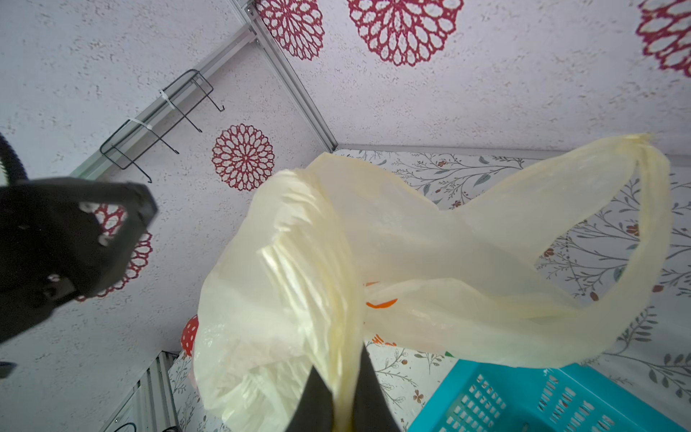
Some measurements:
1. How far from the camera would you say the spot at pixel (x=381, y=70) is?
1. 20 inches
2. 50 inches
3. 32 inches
1.
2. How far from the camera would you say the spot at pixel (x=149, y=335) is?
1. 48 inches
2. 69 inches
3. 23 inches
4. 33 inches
3.
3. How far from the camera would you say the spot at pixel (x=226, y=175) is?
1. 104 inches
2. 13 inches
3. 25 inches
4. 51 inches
3.
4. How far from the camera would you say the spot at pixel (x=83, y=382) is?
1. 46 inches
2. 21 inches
2.
